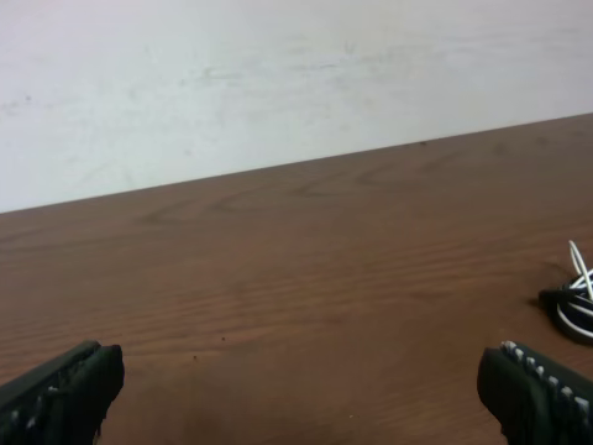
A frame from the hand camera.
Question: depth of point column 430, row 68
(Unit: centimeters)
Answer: 59.0 centimeters

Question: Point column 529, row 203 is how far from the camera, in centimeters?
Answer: 48.1 centimeters

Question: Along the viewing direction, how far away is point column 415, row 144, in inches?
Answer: 25.7 inches

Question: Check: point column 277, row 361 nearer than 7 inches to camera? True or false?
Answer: false

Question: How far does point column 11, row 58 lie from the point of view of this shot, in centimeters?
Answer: 46.1 centimeters

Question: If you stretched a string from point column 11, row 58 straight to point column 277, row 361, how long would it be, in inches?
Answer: 17.9 inches

